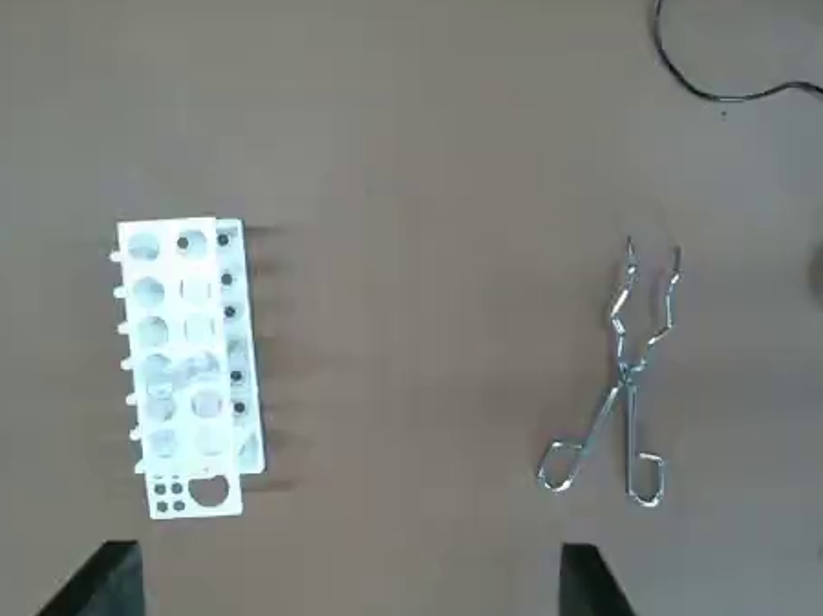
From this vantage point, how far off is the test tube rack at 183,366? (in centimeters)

51.6 centimeters.

